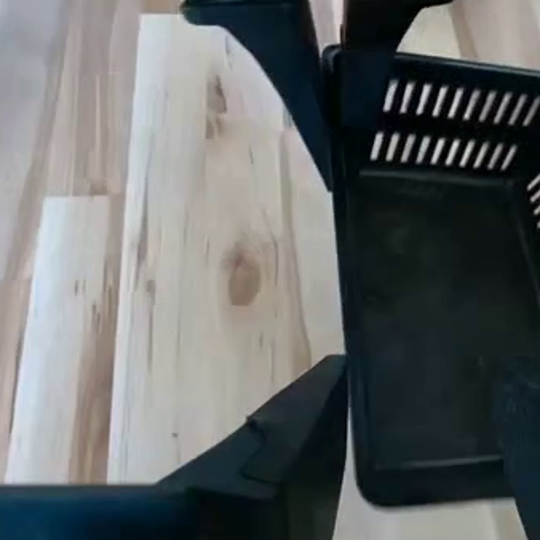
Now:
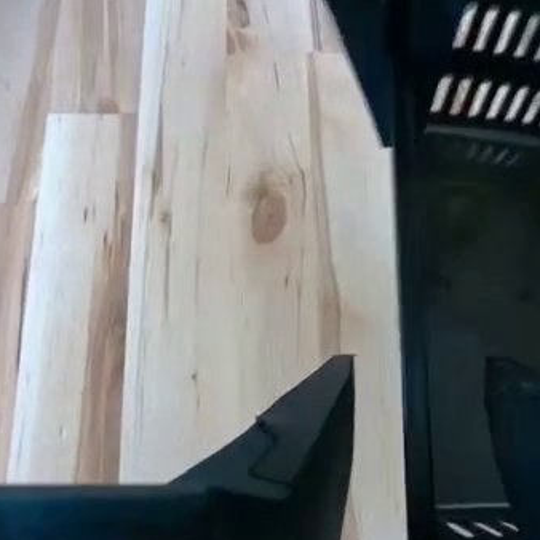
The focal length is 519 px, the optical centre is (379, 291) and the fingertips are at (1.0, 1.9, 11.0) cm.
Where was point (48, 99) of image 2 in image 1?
[45, 184]
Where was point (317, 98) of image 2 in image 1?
[288, 173]
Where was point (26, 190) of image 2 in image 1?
[23, 268]
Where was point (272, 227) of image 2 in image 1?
[247, 291]
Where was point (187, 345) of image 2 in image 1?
[169, 404]
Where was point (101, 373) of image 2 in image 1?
[87, 435]
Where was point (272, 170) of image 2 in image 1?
[247, 239]
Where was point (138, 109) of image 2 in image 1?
[125, 190]
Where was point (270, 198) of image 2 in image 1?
[246, 265]
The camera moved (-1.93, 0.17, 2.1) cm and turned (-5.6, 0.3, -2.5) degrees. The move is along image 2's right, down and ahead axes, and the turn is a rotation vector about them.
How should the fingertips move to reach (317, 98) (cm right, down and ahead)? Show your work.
Match in image 1: (288, 173)
Lens distortion: small
Corrected for the turn = (288, 173) rotated by (5.6, -0.3, 2.5) degrees = (289, 114)
Parallax in x = 289 − 317 = -28 px
Pixels from centre = 289 − 379 = -90 px
Depth = (focal length × move right − pixels from centre × move ahead) ÷ parallax = (519 × (-1.93) − (-90) × 2.1) ÷ (-28) = (-1001.67 − (-189)) ÷ (-28) = -812.67 ÷ (-28) = 29.0 cm
Right of the camera = (x − centre x) × depth ÷ focal length = (317 − 379) × 29.0 ÷ 519 = -3.5 cm
Down from the camera = (y − centre y) × depth ÷ focal length = (98 − 291) × 29.0 ÷ 519 = -10.8 cm
Offset = (right, down, depth) − fingertips = (-3.5, -10.8, 29.0) − (1.0, 1.9, 11.0) = (-4.5, -12.7, 18.0) cm
Would the fingertips close on that exact spot? no
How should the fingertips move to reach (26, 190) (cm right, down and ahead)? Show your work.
Match in image 1: (23, 268)
Lens distortion: small
Corrected for the turn = (23, 268) rotated by (5.6, -0.3, 2.5) degrees = (18, 201)
Parallax in y = 201 − 190 = 11 px
Pixels from centre = 201 − 291 = -90 px
Depth = (focal length × move down − pixels from centre × move ahead) ÷ parallax = (519 × 0.17 − (-90) × 2.1) ÷ 11 = (88.23 − (-189)) ÷ 11 = 277.23 ÷ 11 = 25.2 cm
Right of the camera ≈ -17.4 cm
Down from the camera ≈ -4.9 cm
Offset = (right, down, depth) − fingertips = (-17.4, -4.9, 25.2) − (1.0, 1.9, 11.0) = (-18.4, -6.8, 14.2) cm
Would the fingertips close on that exact spot? no
